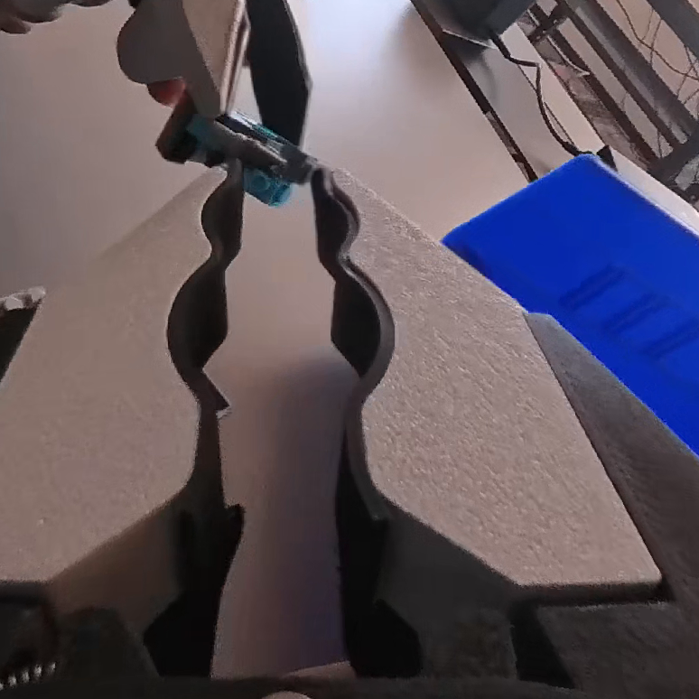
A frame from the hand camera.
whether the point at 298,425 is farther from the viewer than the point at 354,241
Yep

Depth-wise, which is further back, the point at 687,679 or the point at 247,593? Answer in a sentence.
I think the point at 247,593.

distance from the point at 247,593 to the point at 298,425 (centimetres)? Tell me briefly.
Around 5.8 cm, point to point.

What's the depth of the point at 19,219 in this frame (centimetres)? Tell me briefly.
21.3 cm, roughly.

